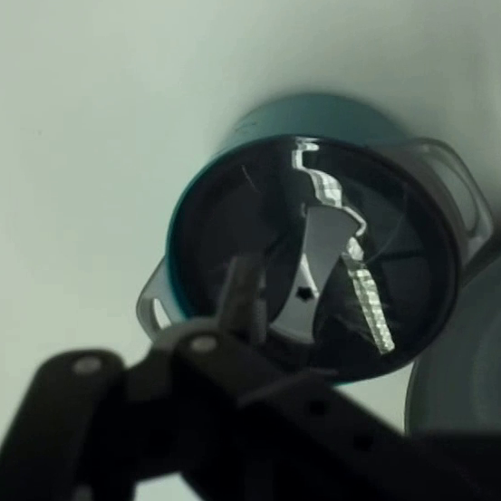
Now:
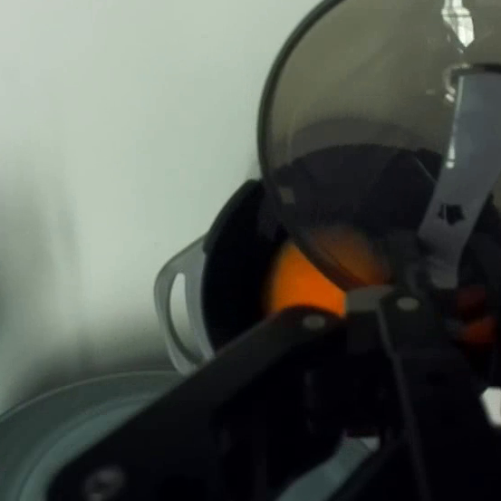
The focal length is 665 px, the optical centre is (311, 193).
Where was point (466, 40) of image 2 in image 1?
out of view
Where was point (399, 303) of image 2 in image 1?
on the gripper
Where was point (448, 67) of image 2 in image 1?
out of view
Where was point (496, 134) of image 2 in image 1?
out of view
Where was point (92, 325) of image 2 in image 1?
out of view
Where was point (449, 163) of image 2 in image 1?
out of view
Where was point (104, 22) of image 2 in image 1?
out of view
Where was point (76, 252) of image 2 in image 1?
out of view
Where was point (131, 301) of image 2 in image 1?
out of view
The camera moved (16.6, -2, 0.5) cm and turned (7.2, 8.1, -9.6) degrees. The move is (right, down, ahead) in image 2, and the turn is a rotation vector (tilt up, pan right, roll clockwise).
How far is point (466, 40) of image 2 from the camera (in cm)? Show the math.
Same point in image 1: out of view, so can't triangulate
Depth ≈ 16.0 cm
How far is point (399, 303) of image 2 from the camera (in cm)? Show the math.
Same point in image 1: it moves with the camera, so can't triangulate
Depth ≈ 12.9 cm
